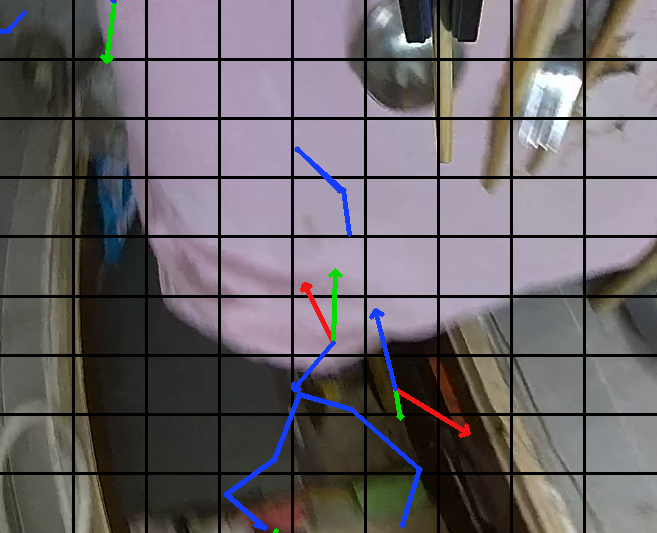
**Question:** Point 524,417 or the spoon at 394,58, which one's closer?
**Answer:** the spoon at 394,58

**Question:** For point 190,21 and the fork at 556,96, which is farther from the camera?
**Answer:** the fork at 556,96

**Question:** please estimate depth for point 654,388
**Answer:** roughly 0.718 meters

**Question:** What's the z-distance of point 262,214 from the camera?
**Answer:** roughly 0.257 meters

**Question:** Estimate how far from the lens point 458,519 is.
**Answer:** roughly 1.394 meters

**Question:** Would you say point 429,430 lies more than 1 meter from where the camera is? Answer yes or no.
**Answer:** yes

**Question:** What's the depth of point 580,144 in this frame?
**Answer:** roughly 0.274 meters

